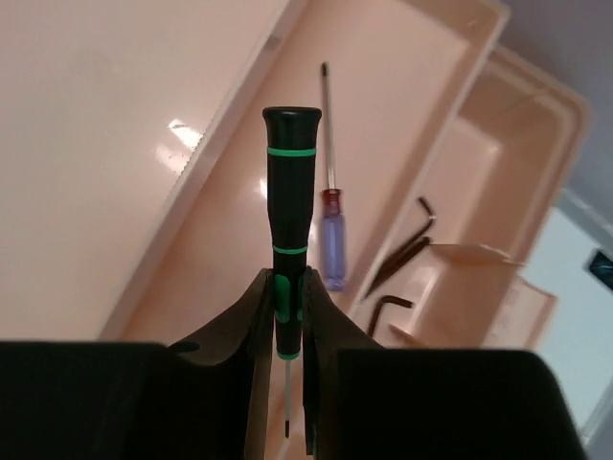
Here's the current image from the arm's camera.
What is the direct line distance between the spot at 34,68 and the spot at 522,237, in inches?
About 14.8 in, straight-line.
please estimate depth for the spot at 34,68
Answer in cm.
It's 18.9 cm away.
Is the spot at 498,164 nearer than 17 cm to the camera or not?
Nope.
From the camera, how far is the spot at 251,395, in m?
About 0.076 m.
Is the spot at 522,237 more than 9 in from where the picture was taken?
Yep.
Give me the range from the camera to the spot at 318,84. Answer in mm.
That's 262 mm.
